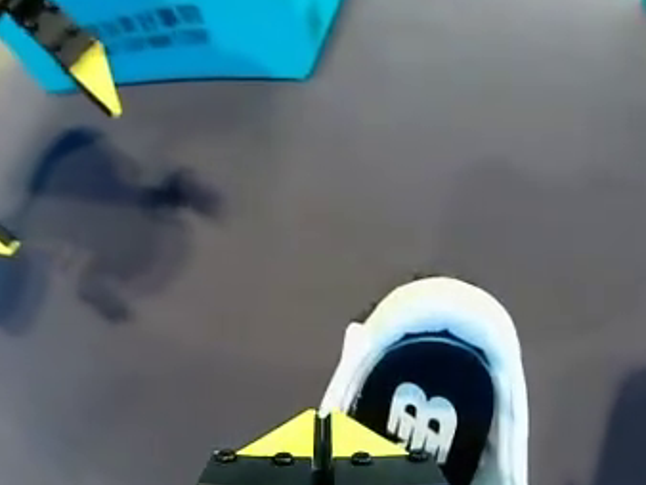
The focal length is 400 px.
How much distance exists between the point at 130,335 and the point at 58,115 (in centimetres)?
31.3

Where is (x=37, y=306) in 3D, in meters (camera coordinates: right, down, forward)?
(-0.253, 0.053, 0.288)

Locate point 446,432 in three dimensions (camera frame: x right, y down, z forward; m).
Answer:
(0.050, 0.077, 0.146)

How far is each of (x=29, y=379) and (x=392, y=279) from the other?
308 millimetres

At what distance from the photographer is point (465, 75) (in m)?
0.319

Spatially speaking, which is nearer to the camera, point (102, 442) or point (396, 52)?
point (102, 442)

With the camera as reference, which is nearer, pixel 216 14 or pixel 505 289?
pixel 505 289

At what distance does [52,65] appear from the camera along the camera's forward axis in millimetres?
361

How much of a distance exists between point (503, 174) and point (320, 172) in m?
0.136

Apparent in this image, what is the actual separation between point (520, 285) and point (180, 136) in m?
0.298

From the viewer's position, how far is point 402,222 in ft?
0.882

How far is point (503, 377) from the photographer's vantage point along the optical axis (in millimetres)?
136

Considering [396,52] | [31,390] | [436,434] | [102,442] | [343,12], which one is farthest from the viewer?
[343,12]

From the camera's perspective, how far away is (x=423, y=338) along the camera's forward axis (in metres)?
0.137

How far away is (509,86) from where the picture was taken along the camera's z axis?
30.7 cm

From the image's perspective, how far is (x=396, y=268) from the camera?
25.6 cm

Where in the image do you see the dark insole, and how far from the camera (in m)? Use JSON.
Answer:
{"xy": [430, 403], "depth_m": 0.144}

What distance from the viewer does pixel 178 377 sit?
24.7 centimetres
